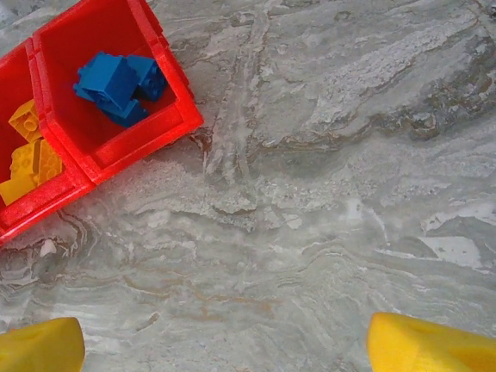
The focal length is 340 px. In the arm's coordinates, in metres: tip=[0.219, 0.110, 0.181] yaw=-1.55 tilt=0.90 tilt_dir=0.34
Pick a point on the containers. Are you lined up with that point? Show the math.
Containers: at (52, 102)
Going straight down, the gripper lands at: (314, 338)
Gap right in the picture: about -0.193 m
Gap up in the picture: about 0.202 m
Picture right, in the arm's axes = (cos(yaw), sin(yaw)) = (cos(-1.55), sin(-1.55)) = (0.021, -1.000)
Picture up, in the arm's axes = (-sin(yaw), cos(yaw)) = (1.000, 0.021)
Move = gap right * picture right + gap up * picture up = -0.193 * (0.021, -1.000) + 0.202 * (1.000, 0.021) = (0.198, 0.197) m
Target = tip + move = (0.219, 0.110) + (0.198, 0.197) = (0.417, 0.307) m
Distance to move = sqrt(0.198^2 + 0.197^2) = 0.279 m
Lined up (within 0.02 m)? 0.279 >= 0.02, so no
